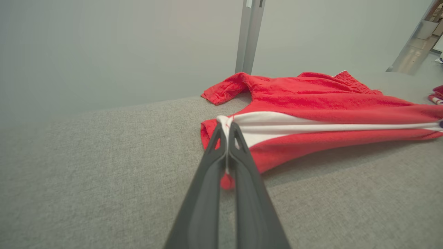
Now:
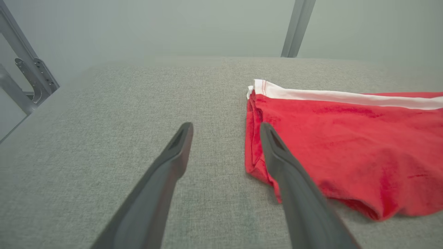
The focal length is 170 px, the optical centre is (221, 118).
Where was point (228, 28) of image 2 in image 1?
[168, 54]
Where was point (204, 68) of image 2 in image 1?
[132, 141]
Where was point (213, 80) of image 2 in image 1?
[149, 172]
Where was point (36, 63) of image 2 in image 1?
out of view
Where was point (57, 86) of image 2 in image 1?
out of view
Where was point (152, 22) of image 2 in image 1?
[56, 57]
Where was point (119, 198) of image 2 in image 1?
out of view
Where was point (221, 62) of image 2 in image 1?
[161, 120]
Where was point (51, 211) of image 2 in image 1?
out of view
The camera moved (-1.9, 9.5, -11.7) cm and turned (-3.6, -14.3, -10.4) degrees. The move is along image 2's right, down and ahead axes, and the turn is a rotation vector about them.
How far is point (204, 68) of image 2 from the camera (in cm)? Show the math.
Same point in image 1: (132, 141)
Lens distortion: small
With the camera's turn undone = (132, 141) rotated by (3.6, 14.3, 10.4) degrees = (179, 117)
Parallax in y = 117 - 68 = 49 px
Pixels from centre = 117 - 118 = -1 px
Depth = (focal length * move down - pixels from centre * move ahead) / parallax = (170 * 9.5 - (-1) * (-11.7)) / 49 = (1615 - 11.7) / 49 = 1603.3 / 49 = 32.7 cm
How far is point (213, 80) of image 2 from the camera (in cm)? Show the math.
Same point in image 1: (149, 172)
Lens distortion: small
With the camera's turn undone = (149, 172) rotated by (3.6, 14.3, 10.4) degrees = (189, 148)
Parallax in y = 148 - 80 = 68 px
Pixels from centre = 148 - 118 = 30 px
Depth = (focal length * move down - pixels from centre * move ahead) / parallax = (170 * 9.5 - 30 * (-11.7)) / 68 = (1615 - (-351)) / 68 = 1966 / 68 = 28.9 cm
